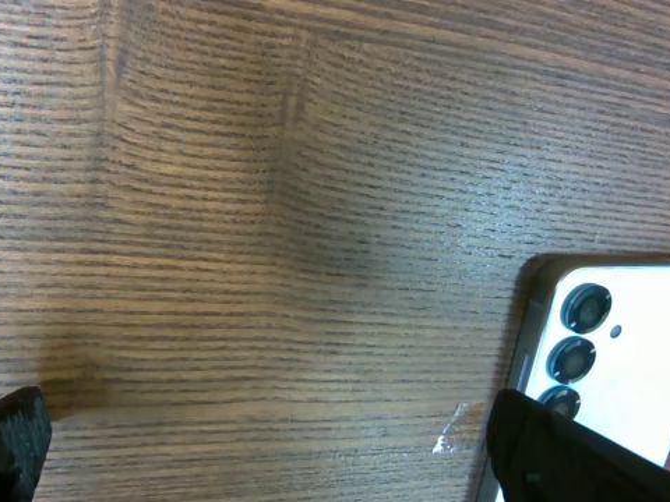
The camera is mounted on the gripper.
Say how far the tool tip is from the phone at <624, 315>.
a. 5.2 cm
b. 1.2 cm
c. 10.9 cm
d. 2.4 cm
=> c
